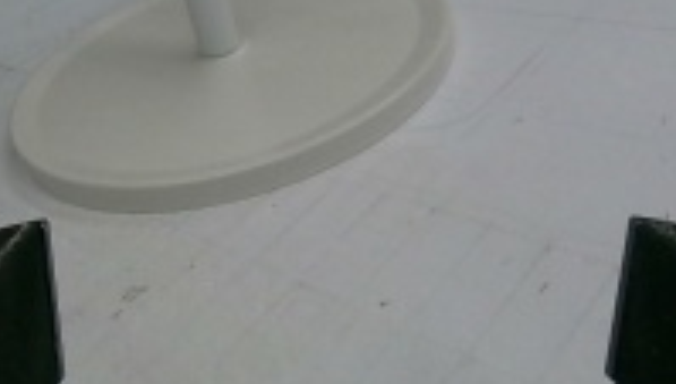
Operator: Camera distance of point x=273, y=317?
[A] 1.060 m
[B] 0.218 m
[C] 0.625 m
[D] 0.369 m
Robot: B
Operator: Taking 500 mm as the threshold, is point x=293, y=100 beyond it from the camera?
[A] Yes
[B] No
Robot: B
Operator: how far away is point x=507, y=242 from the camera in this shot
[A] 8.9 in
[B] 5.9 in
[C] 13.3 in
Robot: A
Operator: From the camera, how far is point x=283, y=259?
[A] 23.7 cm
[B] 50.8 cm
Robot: A
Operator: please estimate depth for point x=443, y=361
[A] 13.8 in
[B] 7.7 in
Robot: B
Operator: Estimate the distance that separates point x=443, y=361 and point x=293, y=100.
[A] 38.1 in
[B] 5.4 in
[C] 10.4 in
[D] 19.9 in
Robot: B
